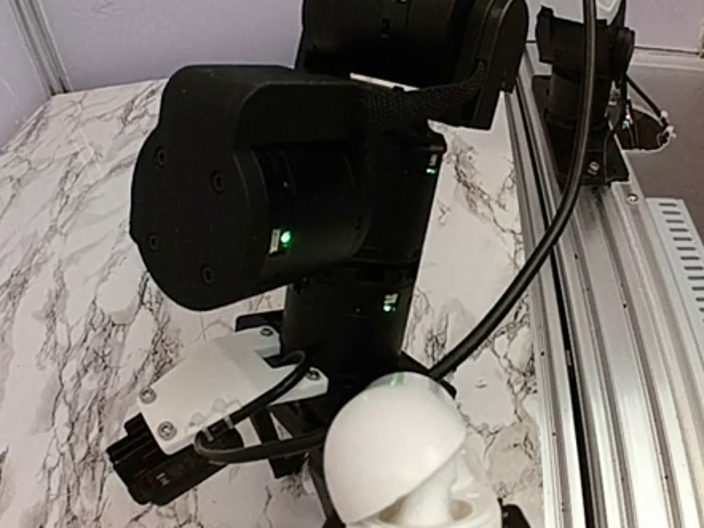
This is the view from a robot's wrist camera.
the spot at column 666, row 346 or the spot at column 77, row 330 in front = The spot at column 666, row 346
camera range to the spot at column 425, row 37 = 7 inches
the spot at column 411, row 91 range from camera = 7 inches
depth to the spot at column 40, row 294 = 18 inches
